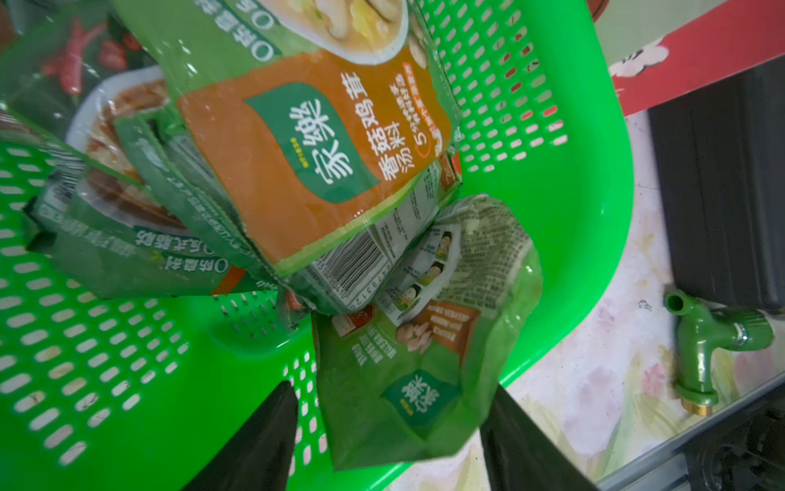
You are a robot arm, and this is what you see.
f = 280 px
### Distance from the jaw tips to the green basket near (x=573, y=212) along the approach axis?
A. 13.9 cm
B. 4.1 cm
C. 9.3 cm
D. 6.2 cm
D. 6.2 cm

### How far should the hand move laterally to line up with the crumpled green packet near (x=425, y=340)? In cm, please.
Right by 1.5 cm.

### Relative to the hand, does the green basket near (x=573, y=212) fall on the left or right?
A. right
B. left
A. right

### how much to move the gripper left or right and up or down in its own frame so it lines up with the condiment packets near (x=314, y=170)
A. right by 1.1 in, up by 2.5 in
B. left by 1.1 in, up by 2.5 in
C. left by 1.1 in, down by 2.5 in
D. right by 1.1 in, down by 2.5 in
B. left by 1.1 in, up by 2.5 in

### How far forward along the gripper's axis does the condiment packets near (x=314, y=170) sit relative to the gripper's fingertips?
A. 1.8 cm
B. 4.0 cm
B. 4.0 cm

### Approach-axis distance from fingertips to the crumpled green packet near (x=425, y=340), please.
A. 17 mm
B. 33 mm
A. 17 mm

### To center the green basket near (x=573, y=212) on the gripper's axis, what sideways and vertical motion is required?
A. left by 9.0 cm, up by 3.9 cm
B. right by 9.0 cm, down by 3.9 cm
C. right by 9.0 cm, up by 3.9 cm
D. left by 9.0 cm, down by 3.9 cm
C. right by 9.0 cm, up by 3.9 cm

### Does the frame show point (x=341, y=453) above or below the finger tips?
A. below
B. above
A. below

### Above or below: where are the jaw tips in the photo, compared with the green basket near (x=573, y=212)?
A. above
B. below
B. below

